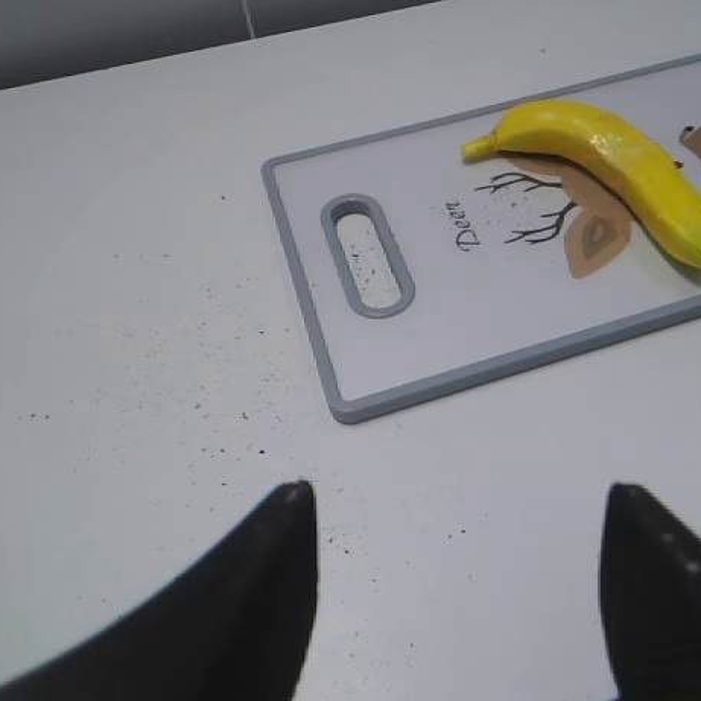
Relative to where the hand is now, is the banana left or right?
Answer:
right
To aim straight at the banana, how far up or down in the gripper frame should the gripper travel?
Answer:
3 centimetres up
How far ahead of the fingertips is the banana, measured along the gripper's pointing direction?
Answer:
roughly 39 centimetres
